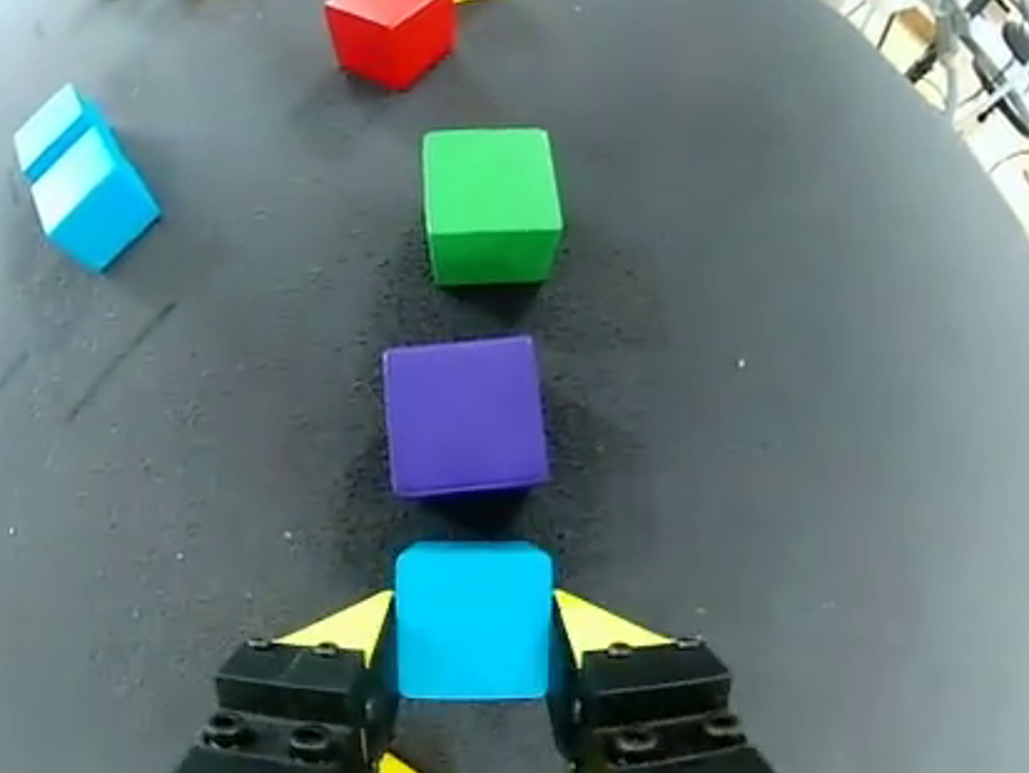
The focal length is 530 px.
The depth of the purple cube at <467, 417> is 10 cm.
The depth of the blue cube at <472, 622> is 10 cm.
To fit around the purple cube at <467, 417>, the fingers should spread 3 cm.
